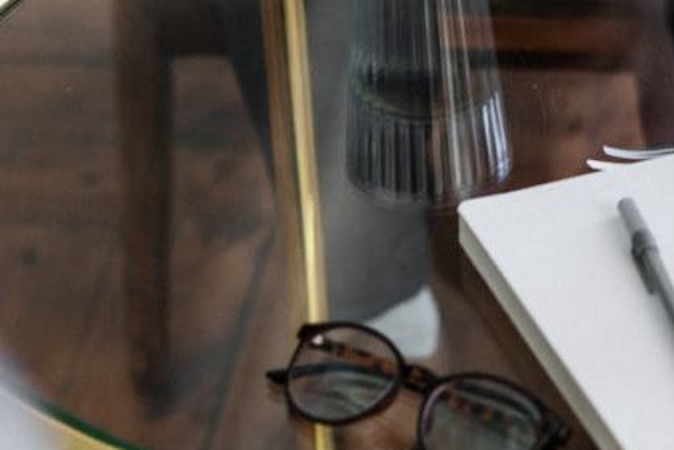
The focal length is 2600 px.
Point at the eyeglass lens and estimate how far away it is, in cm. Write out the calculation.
Pixel: (479, 428)
Edges: (420, 423), (538, 433)
Span in pixels = √((538 − 420)² + (433 − 423)²) = 118 px
True span ≈ 5.8 cm
Distance = focal length × true span ÷ span in pixels = 2600 × 5.8 ÷ 118 = 127.8 cm
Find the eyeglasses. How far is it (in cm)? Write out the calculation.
Pixel: (447, 409)
Edges: (293, 357), (556, 447)
Span in pixels = √((556 − 293)² + (447 − 357)²) = 278 px
True span ≈ 13.6 cm
Distance = focal length × true span ÷ span in pixels = 2600 × 13.6 ÷ 278 = 127.2 cm
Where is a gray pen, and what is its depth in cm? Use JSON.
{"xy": [671, 303], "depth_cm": 125.7}
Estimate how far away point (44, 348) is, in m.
1.325
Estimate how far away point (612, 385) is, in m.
1.231
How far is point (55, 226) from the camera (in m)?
1.383
